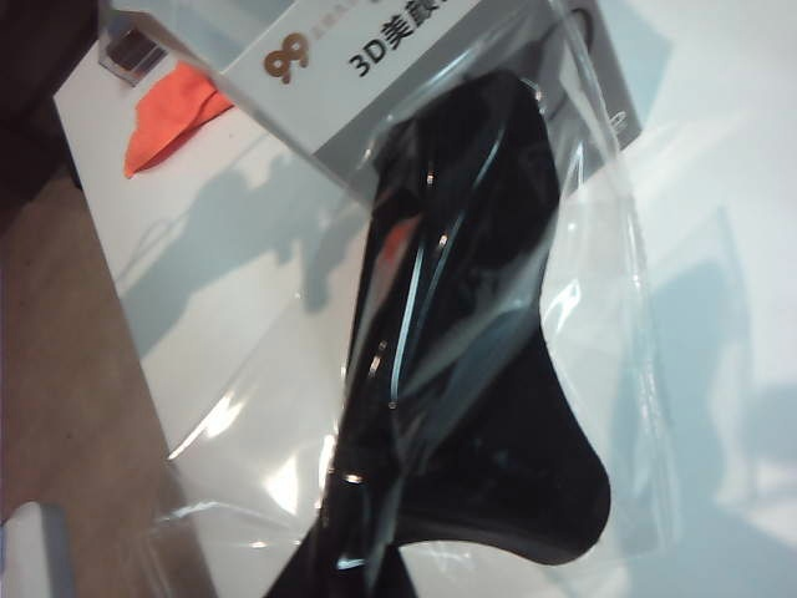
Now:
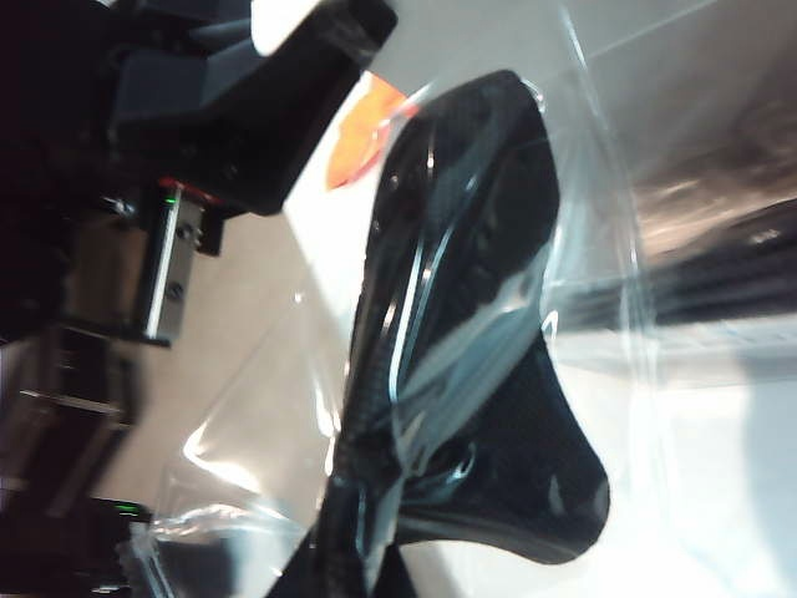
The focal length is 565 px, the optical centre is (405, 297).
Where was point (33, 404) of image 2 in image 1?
out of view
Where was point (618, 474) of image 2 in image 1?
hidden
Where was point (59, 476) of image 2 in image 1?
out of view
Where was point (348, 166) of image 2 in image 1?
[147, 149]
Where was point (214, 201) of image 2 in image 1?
moved
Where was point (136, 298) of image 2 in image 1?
moved
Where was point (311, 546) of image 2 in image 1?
on the gripper
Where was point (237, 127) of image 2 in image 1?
out of view
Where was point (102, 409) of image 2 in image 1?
out of view
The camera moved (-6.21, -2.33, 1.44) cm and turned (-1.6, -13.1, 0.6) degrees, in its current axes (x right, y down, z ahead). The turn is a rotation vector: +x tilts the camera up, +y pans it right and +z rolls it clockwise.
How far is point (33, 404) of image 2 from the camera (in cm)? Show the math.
Match in image 1: out of view, so can't triangulate
Depth: about 222.3 cm
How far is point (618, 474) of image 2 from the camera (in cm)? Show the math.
Match in image 1: hidden, so can't triangulate
Depth: about 29.2 cm
